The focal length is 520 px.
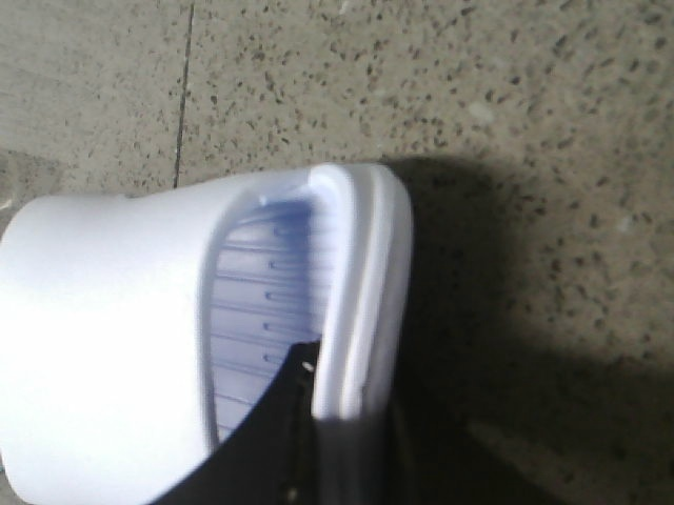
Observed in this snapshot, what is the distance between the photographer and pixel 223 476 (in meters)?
0.07

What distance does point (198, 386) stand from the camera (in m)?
0.10

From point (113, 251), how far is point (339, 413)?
6.1cm

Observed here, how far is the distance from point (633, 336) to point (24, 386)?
4.88 inches

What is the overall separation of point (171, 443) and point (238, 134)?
0.364 feet

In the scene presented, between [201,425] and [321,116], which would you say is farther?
[321,116]

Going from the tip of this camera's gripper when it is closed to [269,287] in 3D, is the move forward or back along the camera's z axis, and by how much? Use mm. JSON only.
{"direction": "forward", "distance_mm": 27}

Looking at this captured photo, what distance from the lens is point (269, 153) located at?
0.17 m

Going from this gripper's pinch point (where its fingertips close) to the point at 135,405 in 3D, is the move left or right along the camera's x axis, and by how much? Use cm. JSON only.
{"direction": "left", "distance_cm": 4.1}

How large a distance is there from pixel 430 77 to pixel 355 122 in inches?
0.97

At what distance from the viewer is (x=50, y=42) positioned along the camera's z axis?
11.73 inches

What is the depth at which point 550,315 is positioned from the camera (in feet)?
0.35

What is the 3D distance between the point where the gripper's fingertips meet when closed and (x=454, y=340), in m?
0.03

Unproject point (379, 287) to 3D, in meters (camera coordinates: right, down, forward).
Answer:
(0.008, 0.008, 0.085)

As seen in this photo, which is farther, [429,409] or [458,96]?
[458,96]

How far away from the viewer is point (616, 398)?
99 millimetres

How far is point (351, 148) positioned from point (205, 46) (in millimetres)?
88

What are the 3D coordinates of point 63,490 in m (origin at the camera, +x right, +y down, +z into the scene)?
(-0.059, 0.055, 0.115)

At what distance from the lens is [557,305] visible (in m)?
0.11

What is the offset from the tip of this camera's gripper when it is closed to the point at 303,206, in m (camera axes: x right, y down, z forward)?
(-0.010, -0.040, 0.003)

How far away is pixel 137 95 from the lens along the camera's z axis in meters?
0.23

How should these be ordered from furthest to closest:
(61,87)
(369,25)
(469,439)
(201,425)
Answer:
(61,87)
(369,25)
(201,425)
(469,439)

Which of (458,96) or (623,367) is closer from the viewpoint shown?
(623,367)

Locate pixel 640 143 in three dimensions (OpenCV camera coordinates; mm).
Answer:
(59, -19, 101)

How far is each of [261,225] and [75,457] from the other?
68 mm

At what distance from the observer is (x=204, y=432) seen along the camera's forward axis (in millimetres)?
97

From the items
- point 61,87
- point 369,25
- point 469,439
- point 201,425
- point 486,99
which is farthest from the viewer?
point 61,87
